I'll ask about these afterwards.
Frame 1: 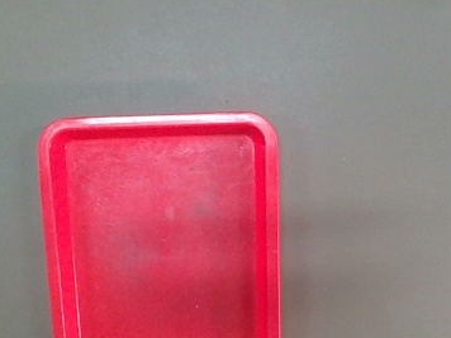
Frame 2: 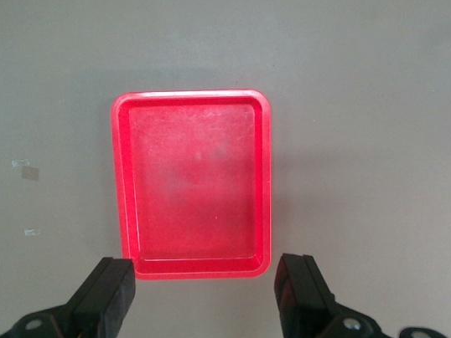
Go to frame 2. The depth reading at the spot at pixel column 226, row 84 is 55 cm.
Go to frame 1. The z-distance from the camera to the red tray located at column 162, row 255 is 58 cm.
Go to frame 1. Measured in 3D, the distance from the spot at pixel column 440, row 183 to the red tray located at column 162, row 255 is 34 cm.
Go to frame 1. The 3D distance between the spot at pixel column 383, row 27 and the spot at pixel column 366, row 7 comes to 3 cm.
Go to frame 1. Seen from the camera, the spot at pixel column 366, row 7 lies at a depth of 57 cm.
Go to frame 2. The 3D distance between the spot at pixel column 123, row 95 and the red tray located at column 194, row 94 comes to 12 cm.
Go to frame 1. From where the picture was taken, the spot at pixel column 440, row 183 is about 58 cm away.
